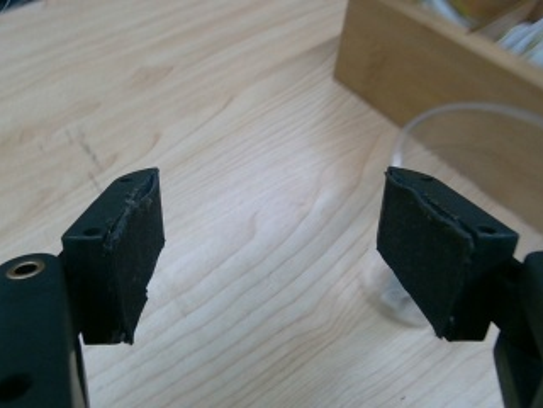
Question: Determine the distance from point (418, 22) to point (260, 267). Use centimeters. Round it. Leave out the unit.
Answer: 17

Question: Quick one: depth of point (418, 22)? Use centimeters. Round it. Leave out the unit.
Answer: 22

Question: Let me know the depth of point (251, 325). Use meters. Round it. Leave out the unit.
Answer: 0.19

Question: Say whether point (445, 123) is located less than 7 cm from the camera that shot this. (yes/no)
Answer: no

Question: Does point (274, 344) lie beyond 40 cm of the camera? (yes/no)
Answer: no

